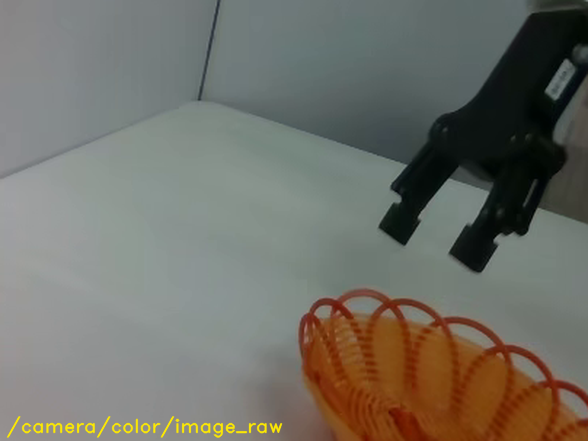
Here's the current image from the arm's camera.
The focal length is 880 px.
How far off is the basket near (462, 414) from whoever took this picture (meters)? 0.466 m
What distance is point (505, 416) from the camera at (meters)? 0.461 m
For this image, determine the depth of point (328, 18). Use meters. 0.875 m
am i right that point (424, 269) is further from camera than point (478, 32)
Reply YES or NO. NO
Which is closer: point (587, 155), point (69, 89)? point (69, 89)
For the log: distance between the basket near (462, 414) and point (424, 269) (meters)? 0.201 m
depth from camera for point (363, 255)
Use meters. 0.655 m
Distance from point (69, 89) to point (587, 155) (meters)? 2.326 m
